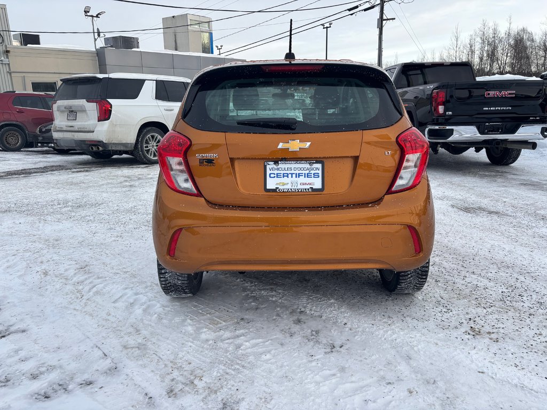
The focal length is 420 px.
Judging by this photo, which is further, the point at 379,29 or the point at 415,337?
the point at 379,29

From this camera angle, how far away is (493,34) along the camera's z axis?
176 ft

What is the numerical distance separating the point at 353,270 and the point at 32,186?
19.7ft

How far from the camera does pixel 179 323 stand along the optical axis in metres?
2.62

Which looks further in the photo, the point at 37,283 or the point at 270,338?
the point at 37,283

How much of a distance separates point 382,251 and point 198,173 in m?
1.15

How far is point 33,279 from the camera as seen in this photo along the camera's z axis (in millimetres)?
3254

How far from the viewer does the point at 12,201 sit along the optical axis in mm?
5973

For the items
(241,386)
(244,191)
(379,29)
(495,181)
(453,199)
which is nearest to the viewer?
(241,386)

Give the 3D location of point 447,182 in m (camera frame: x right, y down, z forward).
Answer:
(2.90, -0.38, 6.94)

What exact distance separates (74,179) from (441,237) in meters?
6.42

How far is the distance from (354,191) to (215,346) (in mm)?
1188

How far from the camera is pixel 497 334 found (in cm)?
246

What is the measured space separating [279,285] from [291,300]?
26cm

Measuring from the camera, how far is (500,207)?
17.4ft

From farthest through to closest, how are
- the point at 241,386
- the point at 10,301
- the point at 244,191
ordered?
the point at 10,301 → the point at 244,191 → the point at 241,386

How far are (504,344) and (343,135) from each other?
1491 mm

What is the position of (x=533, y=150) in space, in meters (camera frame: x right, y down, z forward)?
(6.43, -1.34, 10.34)

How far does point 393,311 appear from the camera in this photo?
2.76 meters

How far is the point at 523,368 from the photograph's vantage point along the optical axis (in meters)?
2.14

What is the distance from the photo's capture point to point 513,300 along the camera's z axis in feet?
9.44

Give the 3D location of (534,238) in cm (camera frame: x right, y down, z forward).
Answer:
(257, 33, 411)
